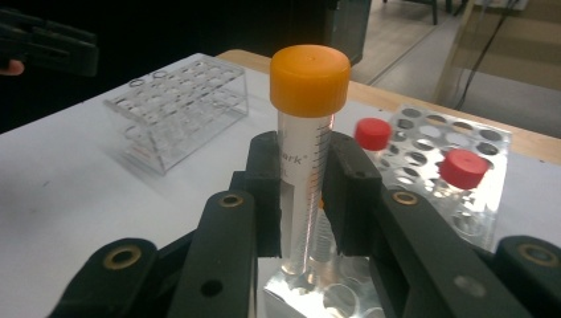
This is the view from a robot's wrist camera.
Q1. Find the distance between pixel (295,202) and the camera. In mm, please. Return JSON.
A1. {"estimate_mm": 95}

Q2. Find the depth of the metal rack at pixel (430,133). In mm, please. Return JSON.
A2. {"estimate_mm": 265}

Q3. is pixel (52,183) closer than 720 mm to the camera
Return JSON.
A3. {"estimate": true}

Q4. Check the photo: how much farther is pixel (266,43) than pixel (159,127) (mm)? Return JSON.
A4. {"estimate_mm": 1027}

Q5. Depth estimate for the orange cap at pixel (308,80), please. In mm, please. Return JSON.
A5. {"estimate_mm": 63}

Q6. What's the distance from my viewpoint to pixel (357,274) (mm)? Return JSON.
A6. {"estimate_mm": 164}

Q7. Am I right that pixel (397,80) is closer to the camera than pixel (483,53), or not? Return JSON.
A7. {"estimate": false}

